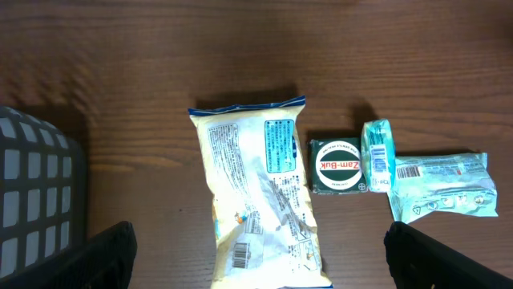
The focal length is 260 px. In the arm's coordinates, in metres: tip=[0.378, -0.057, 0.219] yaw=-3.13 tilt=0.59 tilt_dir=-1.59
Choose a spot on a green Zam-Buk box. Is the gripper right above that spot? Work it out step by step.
Green Zam-Buk box: at (335, 164)
Going straight down, the gripper lands at: (254, 199)
Error right in the image: about 0.091 m
Error up in the image: about 0.040 m
Image right, in the arm's axes = (cos(yaw), sin(yaw)) = (cos(-3.13), sin(-3.13)) = (-1.000, -0.012)
Image up, in the arm's axes = (-sin(yaw), cos(yaw)) = (0.012, -1.000)
Move = error right * image right + error up * image up = 0.091 * (-1.000, -0.012) + 0.040 * (0.012, -1.000) = (-0.091, -0.041) m
Goal = tip + move = (0.378, -0.057) + (-0.091, -0.041) = (0.287, -0.098) m
Length of the move = sqrt((-0.091)^2 + (-0.041)^2) = 0.100 m
Lined up (within 0.02 m)? 0.100 >= 0.02, so no
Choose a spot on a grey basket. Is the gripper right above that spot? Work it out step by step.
Grey basket: at (43, 163)
Going straight down, the gripper lands at: (254, 199)
Error right in the image: about -0.193 m
Error up in the image: about 0.035 m
Image right, in the arm's axes = (cos(yaw), sin(yaw)) = (cos(-3.13), sin(-3.13)) = (-1.000, -0.012)
Image up, in the arm's axes = (-sin(yaw), cos(yaw)) = (0.012, -1.000)
Move = error right * image right + error up * image up = -0.193 * (-1.000, -0.012) + 0.035 * (0.012, -1.000) = (0.193, -0.033) m
Goal = tip + move = (0.378, -0.057) + (0.193, -0.033) = (0.571, -0.090) m
Length of the move = sqrt(0.193^2 + (-0.033)^2) = 0.196 m
Lined up (within 0.02 m)? 0.196 >= 0.02, so no
